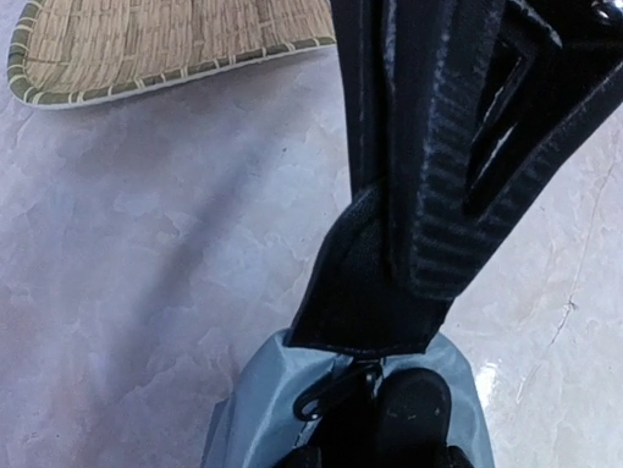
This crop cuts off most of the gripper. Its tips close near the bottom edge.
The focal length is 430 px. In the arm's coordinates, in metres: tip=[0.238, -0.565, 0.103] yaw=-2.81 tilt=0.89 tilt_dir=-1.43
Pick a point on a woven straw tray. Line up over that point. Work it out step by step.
Woven straw tray: pixel (111, 27)
Going straight down, the gripper lands at: (378, 464)
Gap right in the image ≈ -0.160 m
Gap up in the image ≈ 0.240 m
Image right, in the arm's axes = (cos(yaw), sin(yaw)) = (cos(-2.81), sin(-2.81)) = (-0.946, -0.326)
Image up, in the arm's axes = (-sin(yaw), cos(yaw)) = (0.326, -0.946)
Move = gap right × image right + gap up × image up = -0.160 × (-0.946, -0.326) + 0.240 × (0.326, -0.946) = (0.230, -0.175) m
Goal = tip + move = (0.238, -0.565) + (0.230, -0.175) = (0.468, -0.740) m
Length of the move = √(0.230² + (-0.175)²) = 0.289 m
Lined up already (within 0.02 m)? 0.289 ≥ 0.02, so no
